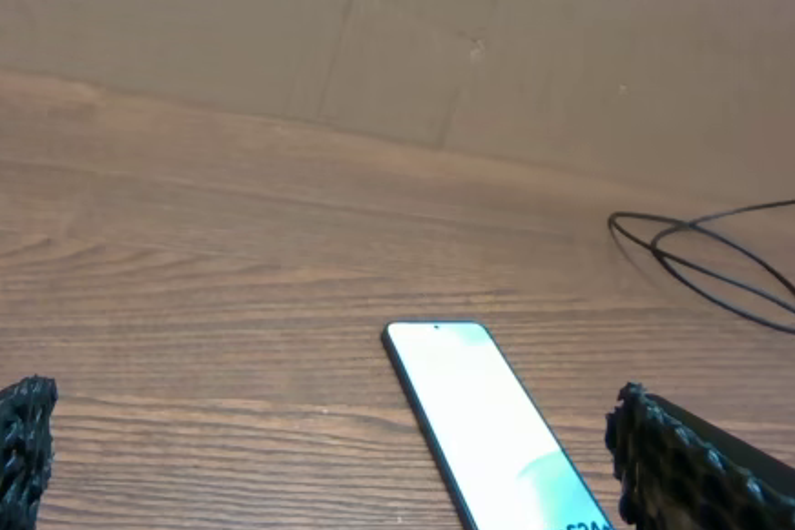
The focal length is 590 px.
To center the phone at (x=518, y=490) on the gripper's axis, what sideways and vertical motion is required in centimeters? Count right and up as positive.
Answer:
(+8.8, -17.9)
